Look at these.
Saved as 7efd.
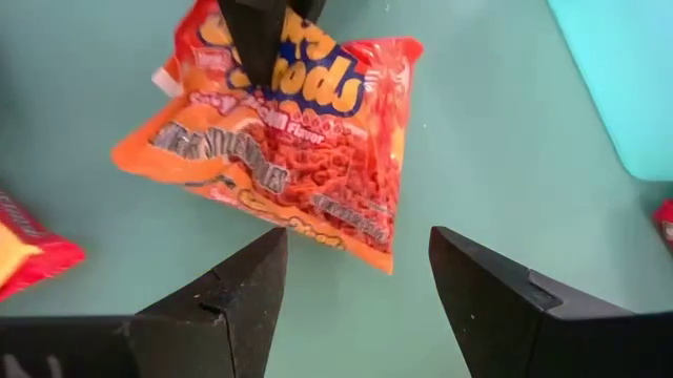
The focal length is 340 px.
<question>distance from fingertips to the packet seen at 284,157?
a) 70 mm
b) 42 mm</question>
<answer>b</answer>
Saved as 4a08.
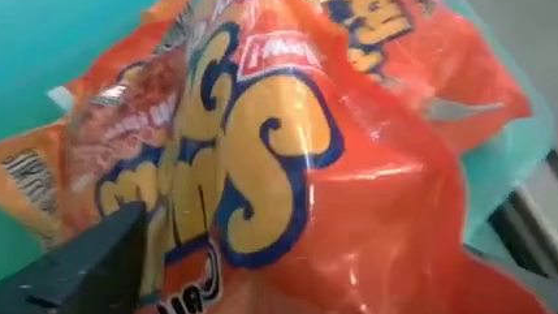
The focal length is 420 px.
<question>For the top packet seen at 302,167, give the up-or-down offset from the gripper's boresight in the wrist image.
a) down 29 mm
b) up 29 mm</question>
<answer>b</answer>
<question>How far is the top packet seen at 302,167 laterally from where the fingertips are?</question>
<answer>Right 3 mm</answer>
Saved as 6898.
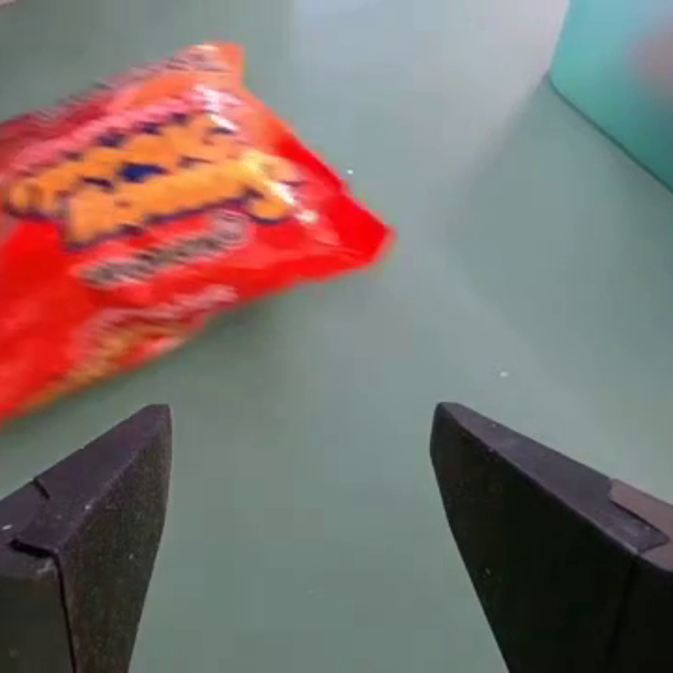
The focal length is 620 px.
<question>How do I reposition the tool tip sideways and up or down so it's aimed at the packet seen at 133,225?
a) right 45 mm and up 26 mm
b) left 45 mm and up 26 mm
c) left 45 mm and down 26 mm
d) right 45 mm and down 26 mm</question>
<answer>b</answer>
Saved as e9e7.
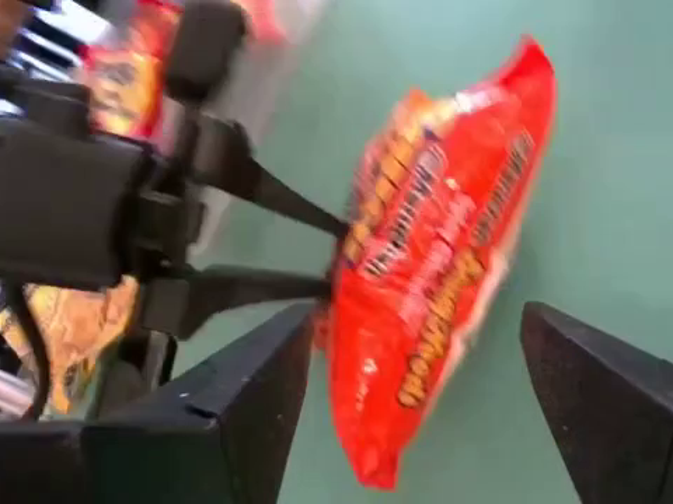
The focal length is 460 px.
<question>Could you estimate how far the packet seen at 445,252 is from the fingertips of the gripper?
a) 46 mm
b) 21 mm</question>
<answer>a</answer>
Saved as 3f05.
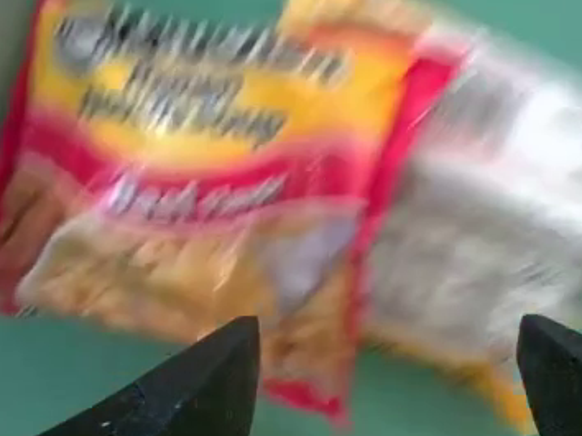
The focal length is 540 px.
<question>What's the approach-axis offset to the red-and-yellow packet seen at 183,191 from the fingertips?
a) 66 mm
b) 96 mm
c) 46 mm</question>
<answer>c</answer>
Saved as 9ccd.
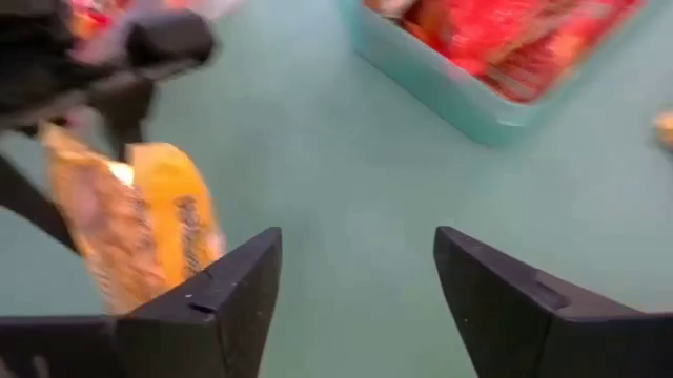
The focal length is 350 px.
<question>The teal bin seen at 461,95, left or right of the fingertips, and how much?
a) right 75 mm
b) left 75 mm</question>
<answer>a</answer>
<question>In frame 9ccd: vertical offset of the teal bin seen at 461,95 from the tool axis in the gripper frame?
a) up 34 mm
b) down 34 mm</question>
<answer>a</answer>
